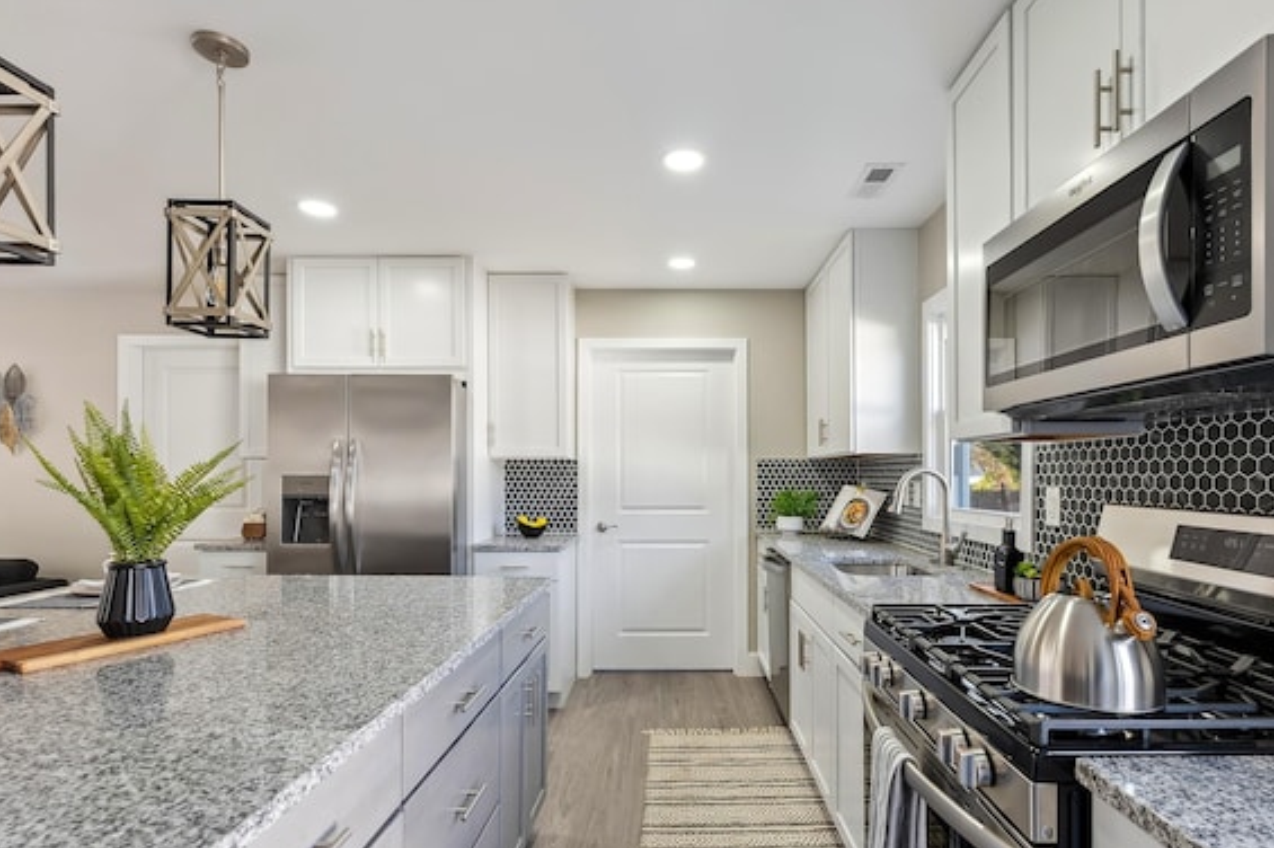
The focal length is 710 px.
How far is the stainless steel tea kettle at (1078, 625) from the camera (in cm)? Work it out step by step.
Endpoints: (1088, 535), (1088, 711)
Actual span ≈ 25.6 cm
Span in pixels = 711 - 535 = 176 px
Depth = focal length * actual span / span in pixels = 710 * 25.6 / 176 = 103.3 cm
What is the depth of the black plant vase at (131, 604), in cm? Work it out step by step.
Endpoints: (135, 562), (135, 637)
Actual span ≈ 15.6 cm
Span in pixels = 637 - 562 = 75 px
Depth = focal length * actual span / span in pixels = 710 * 15.6 / 75 = 147.7 cm
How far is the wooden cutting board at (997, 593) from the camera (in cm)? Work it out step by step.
Endpoints: (970, 583), (1024, 603)
Actual span ≈ 16.9 cm
Span in pixels = sqrt((1024 - 970)^2 + (603 - 583)^2) = 58 px
Depth = focal length * actual span / span in pixels = 710 * 16.9 / 58 = 206.9 cm
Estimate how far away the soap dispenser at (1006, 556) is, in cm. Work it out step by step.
Endpoints: (1012, 520), (996, 591)
Actual span ≈ 21.2 cm
Span in pixels = sqrt((1012 - 996)^2 + (591 - 520)^2) = 73 px
Depth = focal length * actual span / span in pixels = 710 * 21.2 / 73 = 206.2 cm
